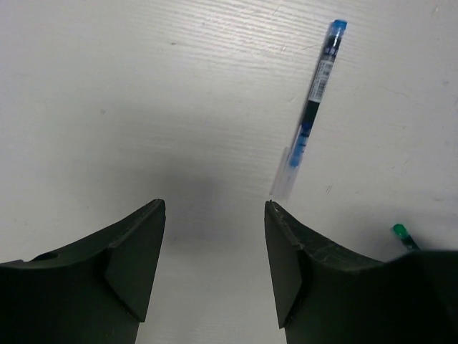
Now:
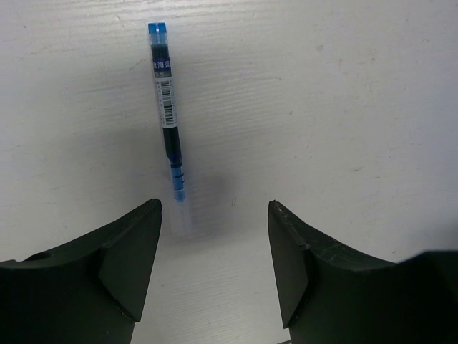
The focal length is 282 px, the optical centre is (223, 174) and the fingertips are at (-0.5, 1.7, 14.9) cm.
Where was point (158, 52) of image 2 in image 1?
[333, 42]
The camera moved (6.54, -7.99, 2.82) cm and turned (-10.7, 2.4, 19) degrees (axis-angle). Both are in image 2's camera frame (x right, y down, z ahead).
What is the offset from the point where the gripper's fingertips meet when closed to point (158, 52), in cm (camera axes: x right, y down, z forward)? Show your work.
Same point in image 1: (333, 42)
Lens distortion: small
Corrected for the turn = (333, 42) rotated by (10.7, -2.4, -19) degrees = (269, -58)
Shift in x = 269 - 158 = 111 px
Pixels from centre = 269 - 223 = 46 px
Depth = (focal length * move right - pixels from centre * move ahead) / shift = (282 * 6.54 - 46 * 2.82) / 111 = (1844.28 - 129.72) / 111 = 1714.56 / 111 = 15.4 cm
Right of the camera = (x - centre x) * depth / focal length = (158 - 223) * 15.4 / 282 = -3.5 cm
Down from the camera = (y - centre y) * depth / focal length = (52 - 174) * 15.4 / 282 = -6.7 cm
From the fingertips = (right, down, depth) - fingertips = (-3.5, -6.7, 15.4) - (-0.5, 1.7, 14.9) = (-3.0, -8.4, 0.5) cm
Between the fingers? no
